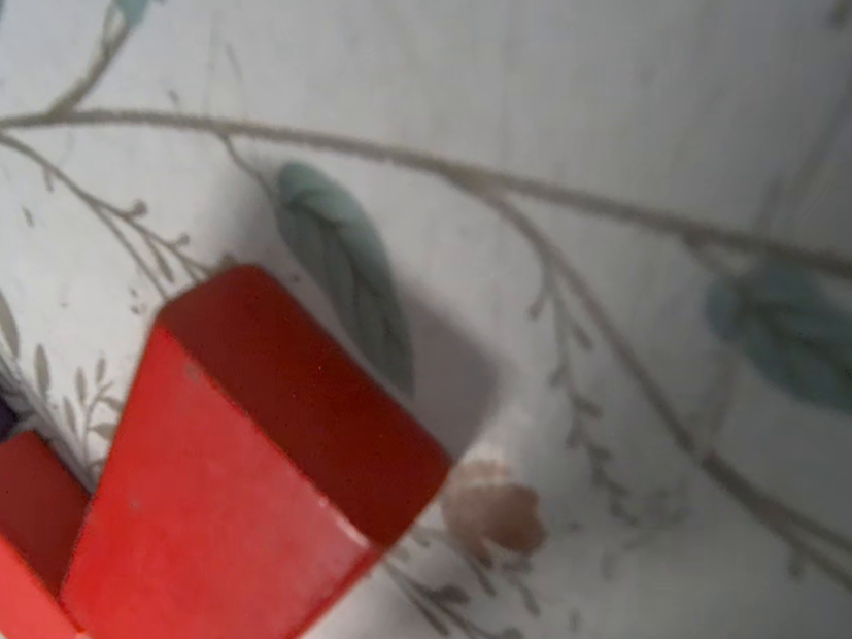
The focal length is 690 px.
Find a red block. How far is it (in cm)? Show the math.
Location: (273, 471)
Endpoints: (125, 408), (327, 608)
Size in the image = √((327 − 125)² + (608 − 408)²) = 284 px
Actual size ≈ 2.7 cm
Depth = focal length × actual size ÷ size in the image = 690 × 2.7 ÷ 284 = 6.6 cm
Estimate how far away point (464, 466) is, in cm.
7.0
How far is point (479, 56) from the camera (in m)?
0.053
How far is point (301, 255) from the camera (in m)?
0.070
